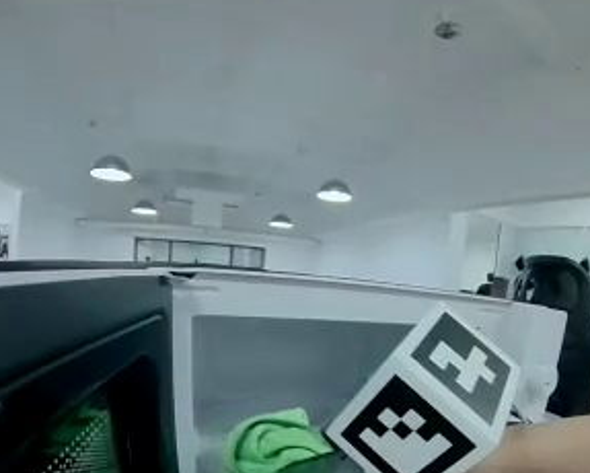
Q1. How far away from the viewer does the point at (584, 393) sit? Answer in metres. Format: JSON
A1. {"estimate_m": 0.48}

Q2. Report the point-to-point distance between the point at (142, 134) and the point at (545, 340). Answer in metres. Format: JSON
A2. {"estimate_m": 5.39}

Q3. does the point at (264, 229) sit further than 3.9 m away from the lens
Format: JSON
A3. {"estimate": true}

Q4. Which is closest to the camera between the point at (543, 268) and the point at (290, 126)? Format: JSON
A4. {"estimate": "point at (543, 268)"}

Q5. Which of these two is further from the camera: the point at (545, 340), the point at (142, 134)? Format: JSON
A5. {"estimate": "point at (142, 134)"}

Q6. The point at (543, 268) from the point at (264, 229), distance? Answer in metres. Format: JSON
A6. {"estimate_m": 6.75}

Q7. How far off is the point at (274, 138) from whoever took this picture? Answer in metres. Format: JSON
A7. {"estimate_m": 5.11}

